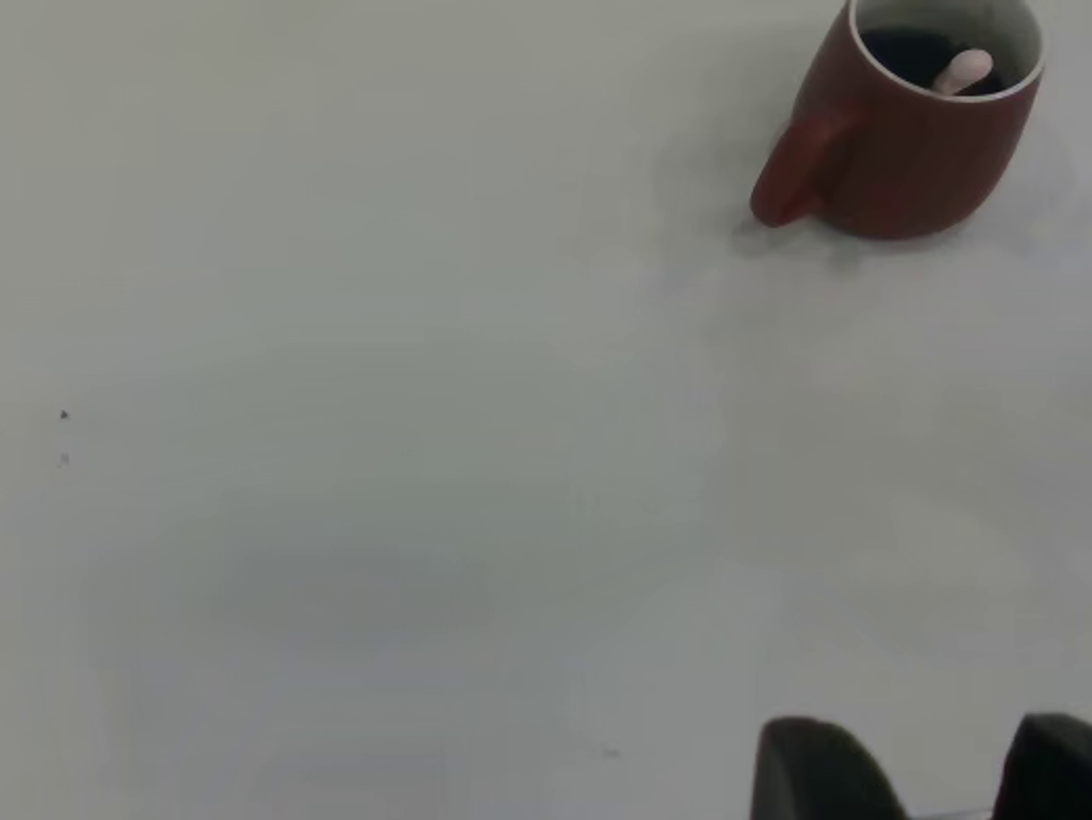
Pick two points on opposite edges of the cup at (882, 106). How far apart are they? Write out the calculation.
Actual span: about 8.8 cm
Opposite edges: (807, 72), (1006, 164)
Span in pixels = sqrt((1006 - 807)^2 + (164 - 72)^2) = 219 px
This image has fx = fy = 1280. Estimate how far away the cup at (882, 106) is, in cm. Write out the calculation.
Distance from the camera = focal length * actual span / span in pixels = 1280 * 8.8 / 219 = 51.4 cm
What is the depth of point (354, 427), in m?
0.528
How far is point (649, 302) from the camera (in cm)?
55.5
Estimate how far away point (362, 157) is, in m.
0.591
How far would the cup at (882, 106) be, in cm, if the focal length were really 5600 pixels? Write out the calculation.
Distance from the camera = focal length * actual span / span in pixels = 5600 * 8.8 / 219 = 225.0 cm
